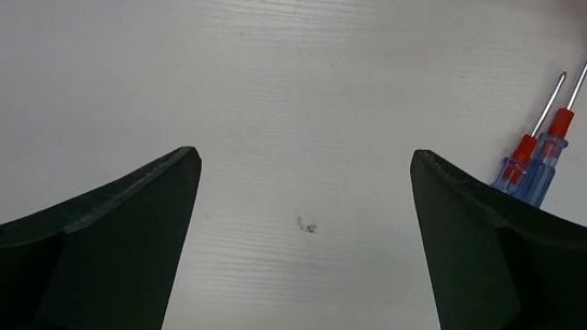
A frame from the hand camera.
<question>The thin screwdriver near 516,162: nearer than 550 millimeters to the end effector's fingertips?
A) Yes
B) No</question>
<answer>A</answer>
